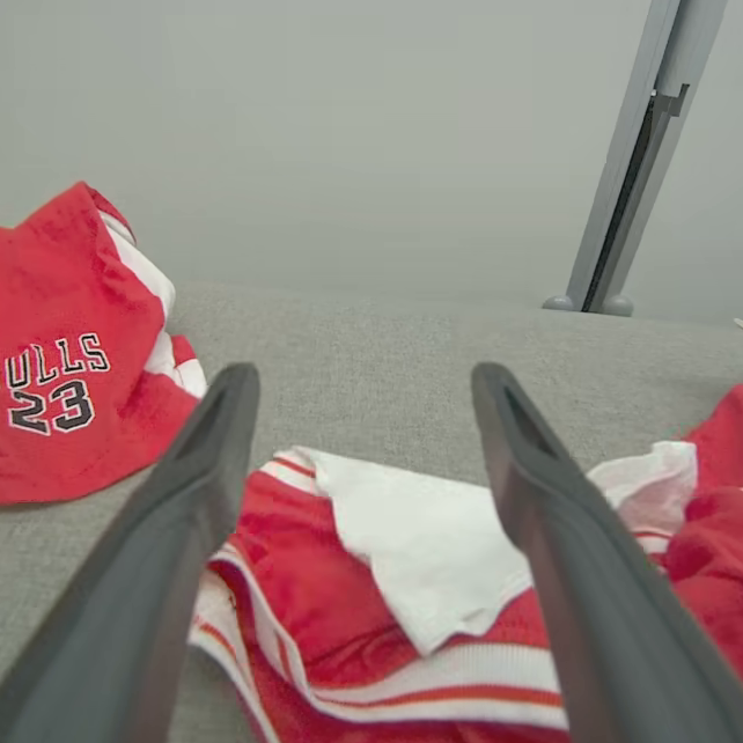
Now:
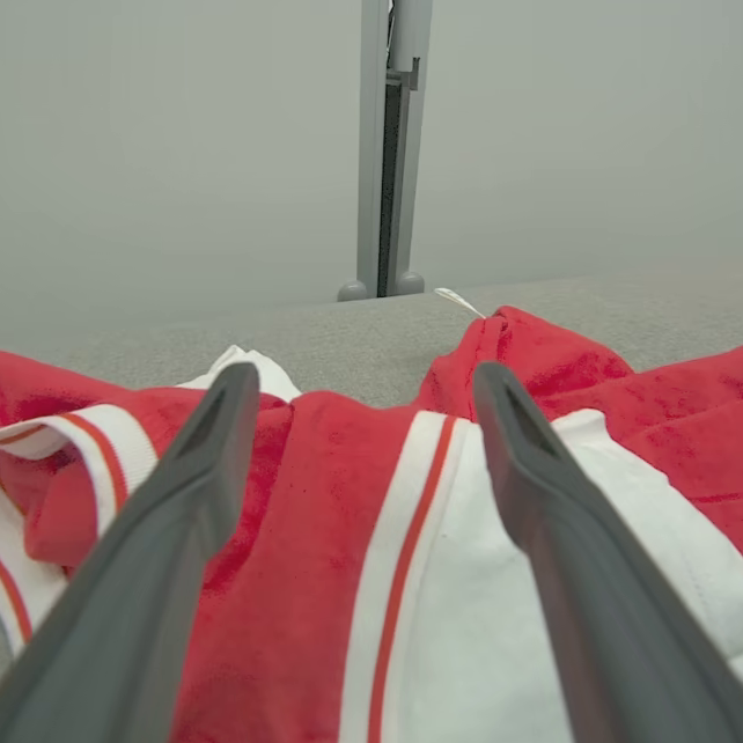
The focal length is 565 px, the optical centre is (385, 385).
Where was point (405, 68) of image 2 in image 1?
[671, 93]
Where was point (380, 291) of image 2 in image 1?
[586, 308]
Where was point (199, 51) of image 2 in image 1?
[482, 54]
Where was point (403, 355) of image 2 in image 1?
[667, 376]
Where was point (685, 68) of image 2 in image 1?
out of view
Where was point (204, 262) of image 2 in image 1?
[430, 248]
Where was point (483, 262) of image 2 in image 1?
[697, 299]
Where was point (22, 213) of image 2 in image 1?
[290, 176]
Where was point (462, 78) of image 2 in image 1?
[727, 112]
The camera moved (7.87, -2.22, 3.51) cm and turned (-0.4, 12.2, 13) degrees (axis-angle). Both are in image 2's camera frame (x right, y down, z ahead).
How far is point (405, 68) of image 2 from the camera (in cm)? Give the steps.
In image 1: (671, 93)
Lens distortion: too large to triangulate
Depth ≈ 62.0 cm
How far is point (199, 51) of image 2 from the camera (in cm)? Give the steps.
In image 1: (482, 54)
Lens distortion: too large to triangulate
Depth ≈ 54.2 cm
